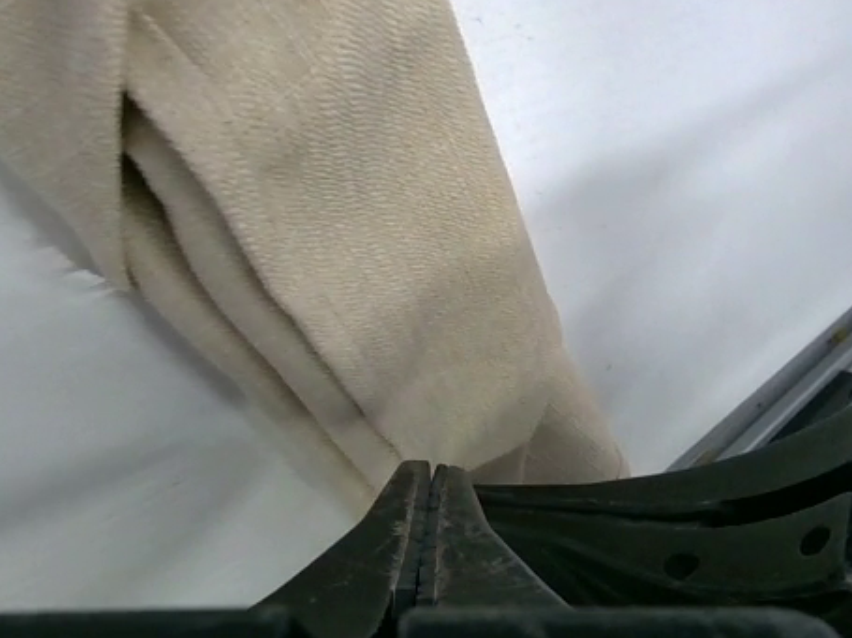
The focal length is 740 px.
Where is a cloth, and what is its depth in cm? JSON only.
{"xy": [246, 115], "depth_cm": 12.8}
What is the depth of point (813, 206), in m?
0.372
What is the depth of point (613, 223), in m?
0.254
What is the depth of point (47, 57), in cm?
11.1
